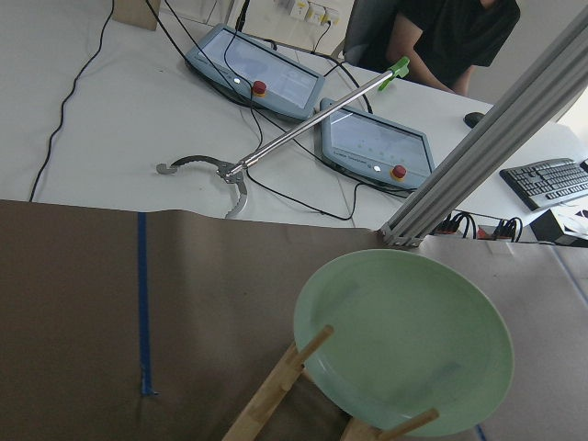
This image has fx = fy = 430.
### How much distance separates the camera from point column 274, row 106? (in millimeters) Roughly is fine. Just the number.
921

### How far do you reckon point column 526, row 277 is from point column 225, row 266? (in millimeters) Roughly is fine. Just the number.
569

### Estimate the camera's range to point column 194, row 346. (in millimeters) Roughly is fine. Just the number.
468

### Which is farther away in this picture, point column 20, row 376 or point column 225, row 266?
point column 225, row 266

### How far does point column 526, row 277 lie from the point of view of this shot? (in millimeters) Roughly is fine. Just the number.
782

